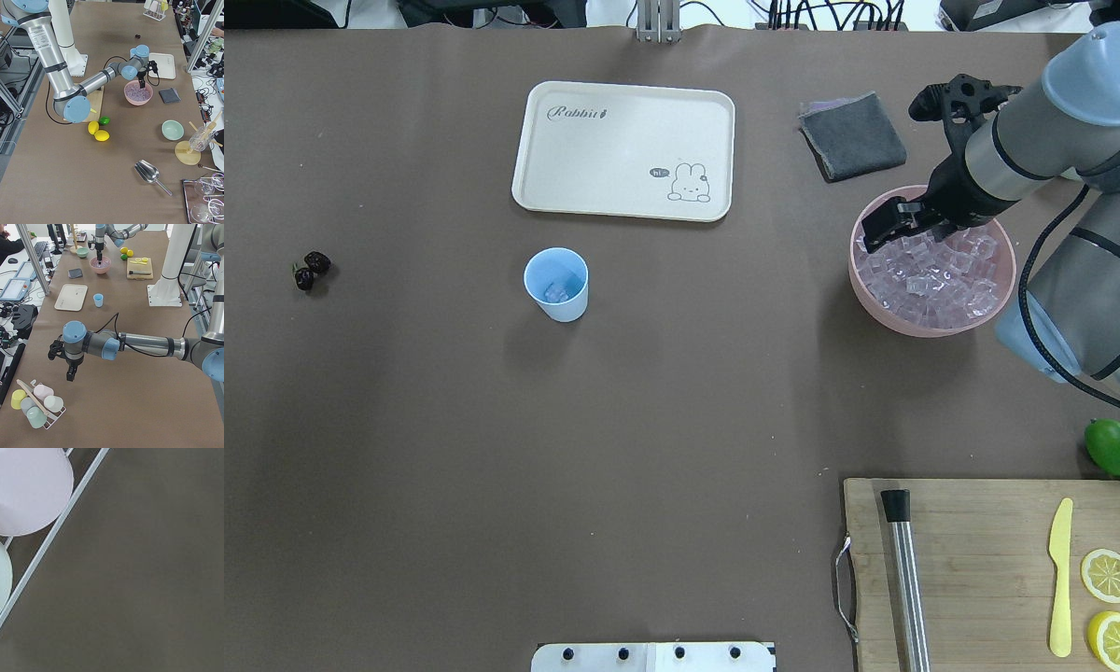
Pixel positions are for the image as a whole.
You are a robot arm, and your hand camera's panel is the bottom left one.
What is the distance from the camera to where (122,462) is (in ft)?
1.325

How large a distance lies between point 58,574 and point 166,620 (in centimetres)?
9.1

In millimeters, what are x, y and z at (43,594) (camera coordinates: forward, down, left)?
(393, 26, 53)

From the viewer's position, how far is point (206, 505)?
0.393 meters

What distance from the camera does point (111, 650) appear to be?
0.382 meters

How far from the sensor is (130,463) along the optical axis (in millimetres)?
403

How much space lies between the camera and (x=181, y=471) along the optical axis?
1.308ft

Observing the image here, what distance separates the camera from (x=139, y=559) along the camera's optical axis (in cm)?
39.1

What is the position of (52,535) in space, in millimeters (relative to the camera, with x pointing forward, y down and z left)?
(397, -19, 47)

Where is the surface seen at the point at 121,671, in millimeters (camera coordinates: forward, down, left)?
(378, 84, -7)

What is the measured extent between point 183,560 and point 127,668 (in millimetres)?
93

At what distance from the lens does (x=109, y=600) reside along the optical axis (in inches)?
15.26

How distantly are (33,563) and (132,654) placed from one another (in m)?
0.104

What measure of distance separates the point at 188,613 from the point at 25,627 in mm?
126

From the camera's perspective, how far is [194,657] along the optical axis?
375 mm

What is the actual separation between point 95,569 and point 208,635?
0.101 meters

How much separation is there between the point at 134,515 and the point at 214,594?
0.089 m

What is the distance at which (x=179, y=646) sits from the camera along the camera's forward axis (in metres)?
0.377
